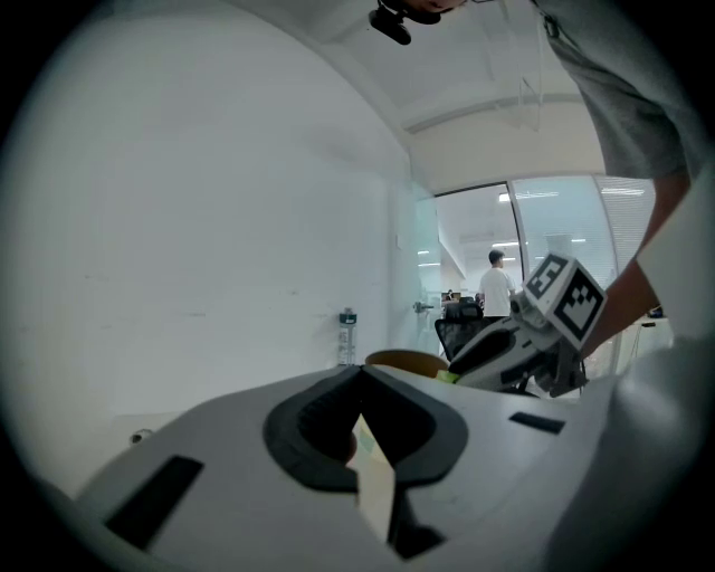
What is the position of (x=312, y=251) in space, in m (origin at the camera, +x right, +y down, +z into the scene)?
(-0.164, -0.116, 0.581)

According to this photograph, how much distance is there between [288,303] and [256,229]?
0.242 metres

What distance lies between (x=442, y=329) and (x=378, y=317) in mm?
726

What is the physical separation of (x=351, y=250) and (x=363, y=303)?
253mm

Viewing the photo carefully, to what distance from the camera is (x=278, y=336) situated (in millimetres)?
474

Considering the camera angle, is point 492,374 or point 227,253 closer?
point 492,374

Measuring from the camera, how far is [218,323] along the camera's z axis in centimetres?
34.8

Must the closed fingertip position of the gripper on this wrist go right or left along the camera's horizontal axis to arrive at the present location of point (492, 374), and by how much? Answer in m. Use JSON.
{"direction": "right", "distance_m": 0.130}

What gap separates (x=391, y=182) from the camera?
42.84 inches

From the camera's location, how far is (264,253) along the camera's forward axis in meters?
0.449

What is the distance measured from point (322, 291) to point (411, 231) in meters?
0.990

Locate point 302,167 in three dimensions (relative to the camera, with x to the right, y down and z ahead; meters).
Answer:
(-0.211, -0.442, 0.541)

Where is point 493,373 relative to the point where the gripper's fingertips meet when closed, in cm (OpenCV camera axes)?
(13.1, 3.9, 2.5)

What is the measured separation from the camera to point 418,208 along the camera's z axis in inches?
57.81

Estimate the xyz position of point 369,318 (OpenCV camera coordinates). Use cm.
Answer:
(5.4, 17.1, 82.7)

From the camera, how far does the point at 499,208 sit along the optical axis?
3.214 metres

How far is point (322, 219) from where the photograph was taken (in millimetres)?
618

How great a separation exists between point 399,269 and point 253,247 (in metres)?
0.880

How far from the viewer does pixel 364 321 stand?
2.612ft

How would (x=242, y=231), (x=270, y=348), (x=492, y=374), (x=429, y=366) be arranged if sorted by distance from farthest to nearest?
(x=270, y=348), (x=242, y=231), (x=429, y=366), (x=492, y=374)

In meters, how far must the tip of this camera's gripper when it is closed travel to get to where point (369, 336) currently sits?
0.744

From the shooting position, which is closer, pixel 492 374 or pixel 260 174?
pixel 492 374

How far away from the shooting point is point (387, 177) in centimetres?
103.9

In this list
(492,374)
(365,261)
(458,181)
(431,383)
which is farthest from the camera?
(458,181)

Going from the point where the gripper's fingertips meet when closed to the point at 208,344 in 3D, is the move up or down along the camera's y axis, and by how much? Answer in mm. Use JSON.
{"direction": "down", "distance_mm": 96}

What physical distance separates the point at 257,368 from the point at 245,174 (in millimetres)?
568

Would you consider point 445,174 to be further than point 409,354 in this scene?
Yes
